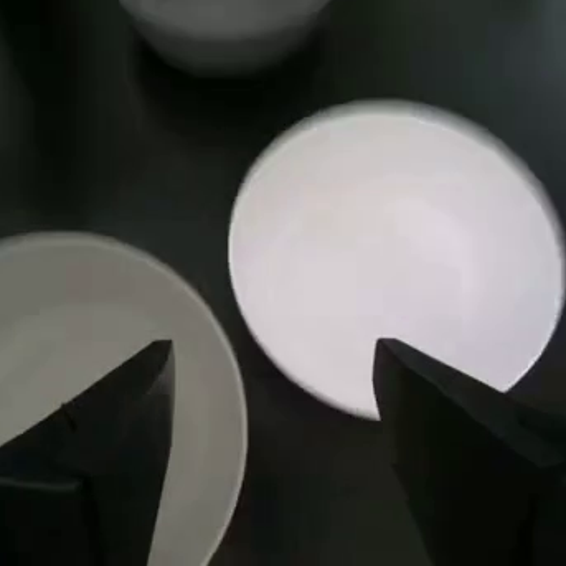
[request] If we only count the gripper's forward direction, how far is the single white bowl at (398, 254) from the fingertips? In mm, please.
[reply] 198 mm
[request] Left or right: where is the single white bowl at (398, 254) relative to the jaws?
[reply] right
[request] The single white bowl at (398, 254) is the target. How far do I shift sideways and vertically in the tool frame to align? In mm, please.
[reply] right: 87 mm and down: 39 mm
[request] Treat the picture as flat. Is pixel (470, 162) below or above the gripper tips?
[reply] above
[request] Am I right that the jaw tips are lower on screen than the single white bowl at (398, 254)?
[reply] yes
